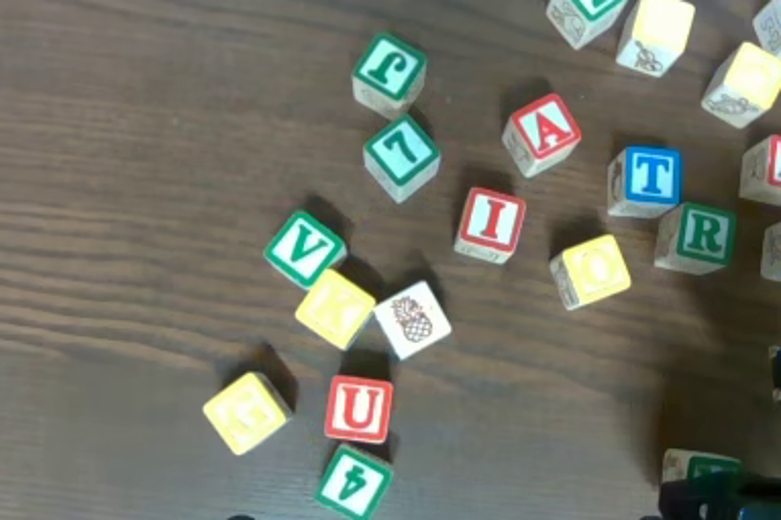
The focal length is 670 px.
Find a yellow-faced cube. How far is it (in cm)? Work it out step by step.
Location: (337, 306)
Edge pixels: (311, 292), (361, 326)
Apparent size = sqrt((361 - 311)^2 + (326 - 292)^2) = 60 px
Real size ≈ 3.1 cm
Distance = focal length * real size / apparent size = 670 * 3.1 / 60 = 34.6 cm
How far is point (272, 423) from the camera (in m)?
0.326
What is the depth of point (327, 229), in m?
0.336
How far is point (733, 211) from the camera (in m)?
0.388
